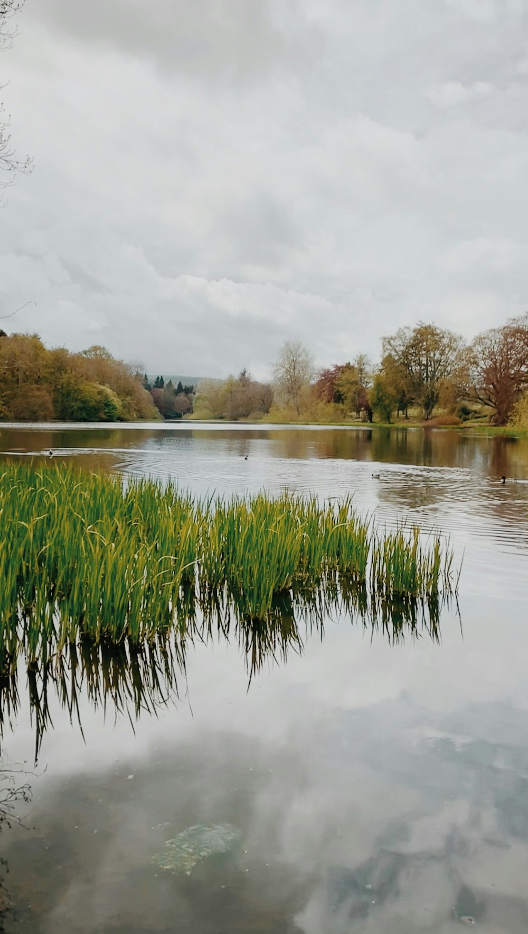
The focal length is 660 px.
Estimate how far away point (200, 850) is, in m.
2.72
